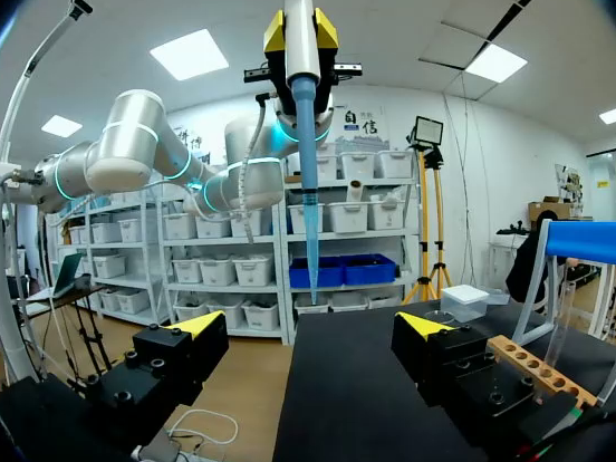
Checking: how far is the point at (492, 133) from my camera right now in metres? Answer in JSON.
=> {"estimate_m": 2.24}
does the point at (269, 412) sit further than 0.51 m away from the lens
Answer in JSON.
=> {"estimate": true}
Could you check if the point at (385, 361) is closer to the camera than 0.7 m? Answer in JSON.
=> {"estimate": true}
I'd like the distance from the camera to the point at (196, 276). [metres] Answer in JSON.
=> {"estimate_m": 1.99}
